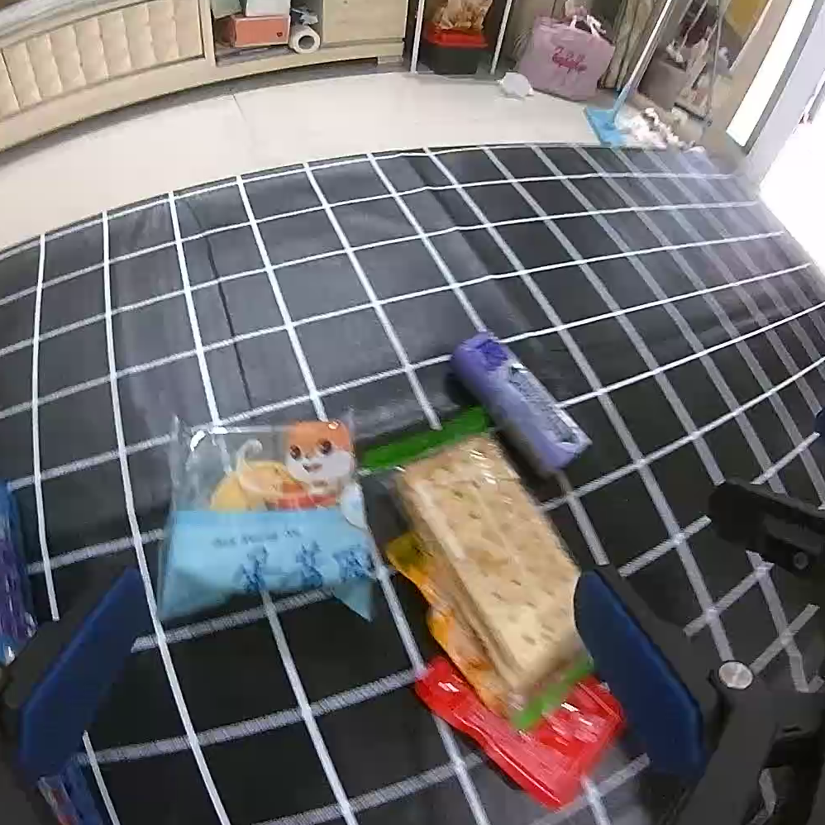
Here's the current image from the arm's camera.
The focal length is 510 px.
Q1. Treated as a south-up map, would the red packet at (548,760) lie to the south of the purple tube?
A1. no

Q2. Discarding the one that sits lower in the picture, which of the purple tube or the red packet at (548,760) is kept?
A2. the purple tube

